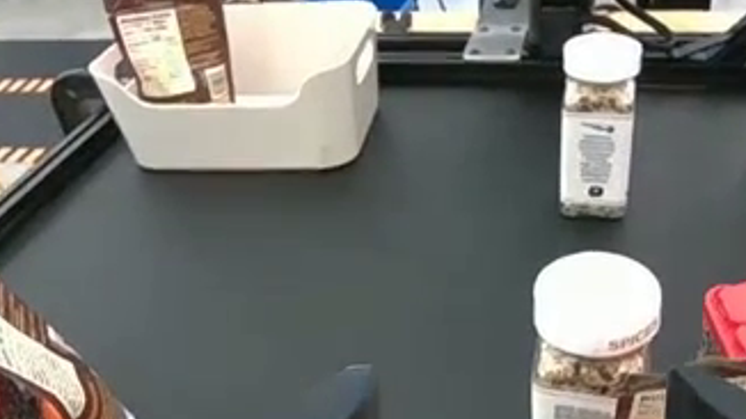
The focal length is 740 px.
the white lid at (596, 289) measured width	1.7 inches
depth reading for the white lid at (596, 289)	10.5 inches
